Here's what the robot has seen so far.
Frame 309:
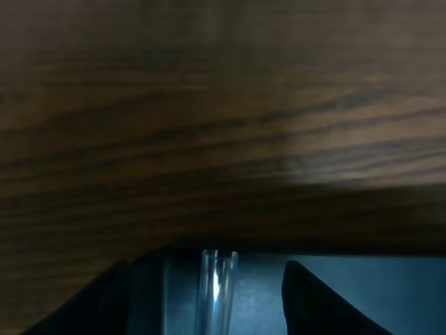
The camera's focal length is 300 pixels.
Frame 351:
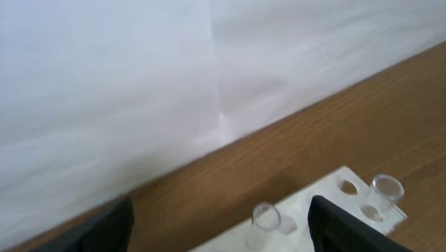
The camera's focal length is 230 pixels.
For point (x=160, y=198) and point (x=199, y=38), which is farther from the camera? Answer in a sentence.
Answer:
Between point (x=199, y=38) and point (x=160, y=198), the one that lies farther from the camera is point (x=160, y=198).
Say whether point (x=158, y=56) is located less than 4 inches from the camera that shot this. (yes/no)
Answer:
no
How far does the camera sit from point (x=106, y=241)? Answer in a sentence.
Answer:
From where the picture was taken, point (x=106, y=241) is about 3.1 inches away.
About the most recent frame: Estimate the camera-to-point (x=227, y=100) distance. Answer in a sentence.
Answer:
Measured from the camera, point (x=227, y=100) is 11.7 inches away.
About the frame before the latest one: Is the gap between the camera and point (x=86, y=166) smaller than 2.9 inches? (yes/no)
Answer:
no
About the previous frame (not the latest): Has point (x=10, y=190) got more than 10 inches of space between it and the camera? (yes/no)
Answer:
no
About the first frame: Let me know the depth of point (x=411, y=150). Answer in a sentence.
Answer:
Measured from the camera, point (x=411, y=150) is 6.0 inches away.
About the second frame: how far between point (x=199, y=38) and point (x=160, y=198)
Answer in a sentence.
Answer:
A straight line from point (x=199, y=38) to point (x=160, y=198) would be 7.9 inches long.
